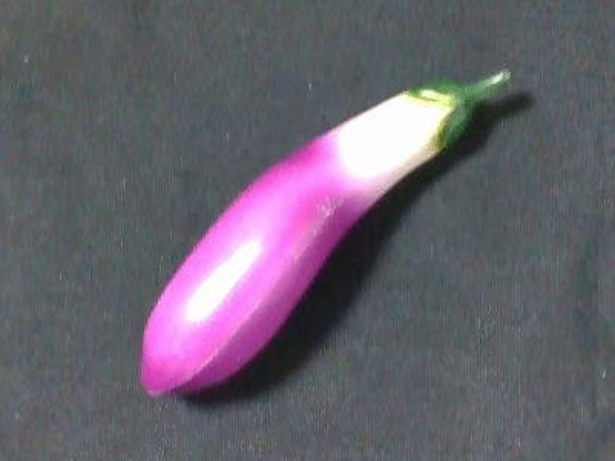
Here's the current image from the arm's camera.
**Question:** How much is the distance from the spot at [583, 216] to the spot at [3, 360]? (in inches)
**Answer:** Approx. 10.6 in

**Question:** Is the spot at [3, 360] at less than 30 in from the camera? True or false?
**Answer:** True

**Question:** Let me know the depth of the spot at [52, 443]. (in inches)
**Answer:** Approx. 16.5 in

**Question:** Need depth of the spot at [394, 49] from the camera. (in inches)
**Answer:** Approx. 17.1 in

